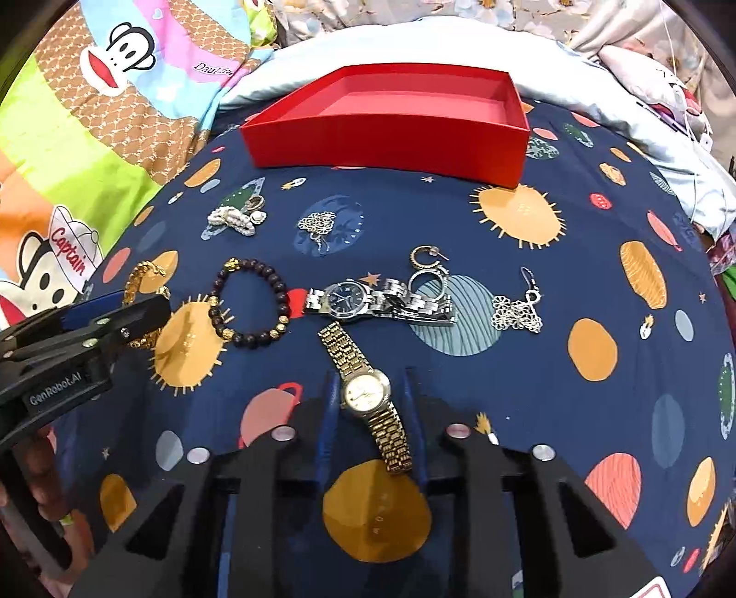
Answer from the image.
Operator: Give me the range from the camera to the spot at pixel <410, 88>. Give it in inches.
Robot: The camera is 12.3 inches from the spot at pixel <410, 88>.
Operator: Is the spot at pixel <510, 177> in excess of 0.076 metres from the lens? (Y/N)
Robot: Y
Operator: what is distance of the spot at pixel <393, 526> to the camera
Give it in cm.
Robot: Approximately 9.3 centimetres.
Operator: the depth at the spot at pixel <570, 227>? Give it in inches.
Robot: It's roughly 6.1 inches from the lens.
